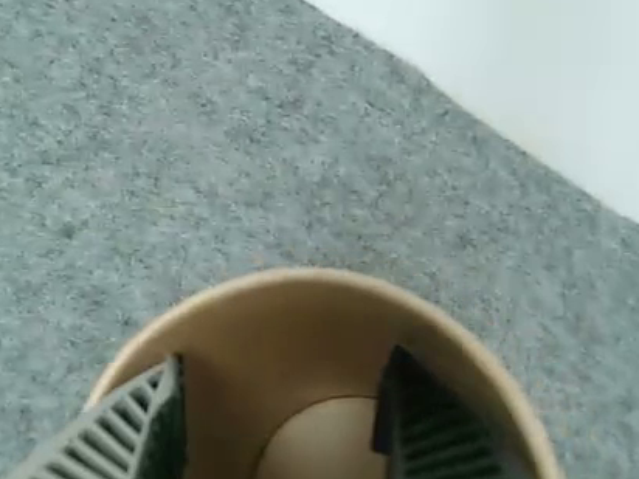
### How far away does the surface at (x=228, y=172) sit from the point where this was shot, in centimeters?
24 centimeters

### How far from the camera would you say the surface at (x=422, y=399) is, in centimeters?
12 centimeters

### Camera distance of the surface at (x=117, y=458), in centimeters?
10 centimeters

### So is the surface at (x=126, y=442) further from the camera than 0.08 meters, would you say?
yes

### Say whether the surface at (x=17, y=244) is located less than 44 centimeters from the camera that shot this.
yes

